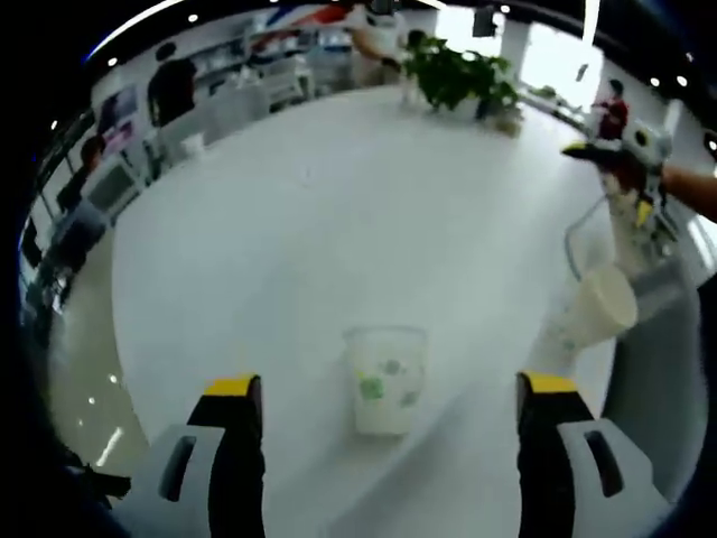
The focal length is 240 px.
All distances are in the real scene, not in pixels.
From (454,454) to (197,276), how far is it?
0.399 metres

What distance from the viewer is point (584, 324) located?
168mm

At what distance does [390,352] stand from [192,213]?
483mm

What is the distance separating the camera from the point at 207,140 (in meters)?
0.597

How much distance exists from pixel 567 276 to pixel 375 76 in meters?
1.463

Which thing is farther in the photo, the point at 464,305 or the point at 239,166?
the point at 239,166

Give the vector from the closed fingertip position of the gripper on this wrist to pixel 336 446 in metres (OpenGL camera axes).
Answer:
(-0.041, -0.107, -0.052)

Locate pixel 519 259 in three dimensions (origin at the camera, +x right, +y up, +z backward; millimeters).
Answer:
(202, 24, -314)

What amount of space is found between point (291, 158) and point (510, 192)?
0.485m

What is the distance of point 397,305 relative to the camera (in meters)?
0.267

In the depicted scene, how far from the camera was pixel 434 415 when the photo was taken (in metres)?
0.197

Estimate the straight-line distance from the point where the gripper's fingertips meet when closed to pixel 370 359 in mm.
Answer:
57

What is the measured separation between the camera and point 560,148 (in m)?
0.706

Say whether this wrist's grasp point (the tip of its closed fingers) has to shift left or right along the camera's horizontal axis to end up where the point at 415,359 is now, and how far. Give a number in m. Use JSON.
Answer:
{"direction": "right", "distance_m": 0.028}

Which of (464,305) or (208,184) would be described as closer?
(464,305)

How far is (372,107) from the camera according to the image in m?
0.744

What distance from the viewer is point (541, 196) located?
0.428m

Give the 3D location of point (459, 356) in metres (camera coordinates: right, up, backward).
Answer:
(0.080, -0.086, -0.232)

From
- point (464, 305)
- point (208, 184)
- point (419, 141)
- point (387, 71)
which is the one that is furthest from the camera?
point (387, 71)

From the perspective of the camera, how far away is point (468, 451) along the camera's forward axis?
0.173 m

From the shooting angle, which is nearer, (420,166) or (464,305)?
(464,305)

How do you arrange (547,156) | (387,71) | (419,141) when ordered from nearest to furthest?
(419,141) → (547,156) → (387,71)

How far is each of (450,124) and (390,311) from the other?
69.5cm

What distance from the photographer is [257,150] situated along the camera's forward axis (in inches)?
20.45

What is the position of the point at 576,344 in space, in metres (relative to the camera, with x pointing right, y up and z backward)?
(0.206, -0.074, -0.186)

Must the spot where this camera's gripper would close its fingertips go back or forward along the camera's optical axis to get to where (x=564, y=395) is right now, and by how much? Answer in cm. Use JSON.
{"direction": "back", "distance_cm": 5.7}

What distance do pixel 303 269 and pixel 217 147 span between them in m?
0.697
